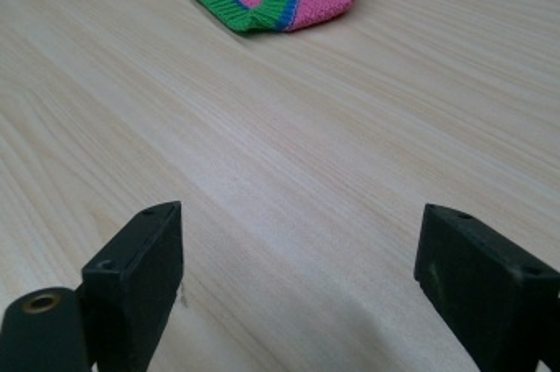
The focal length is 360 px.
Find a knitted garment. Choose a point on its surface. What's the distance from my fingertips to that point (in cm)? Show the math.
Where the fingertips would meet: at (293, 218), depth ≈ 11.2 cm
Knitted garment: at (246, 20), depth ≈ 21.6 cm
Ahead = object depth - fingertip depth = 21.6 - 11.2 = 10.4 cm
Right of the fingertips ≈ -2.0 cm
Down from the fingertips ≈ -11.4 cm
Distance = √(ahead² + right² + down²) = √(10.4² + (-2.0)² + (-11.4)²) = 15.6 cm
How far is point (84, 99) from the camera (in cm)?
19.1
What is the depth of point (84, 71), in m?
0.203
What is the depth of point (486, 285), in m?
0.071
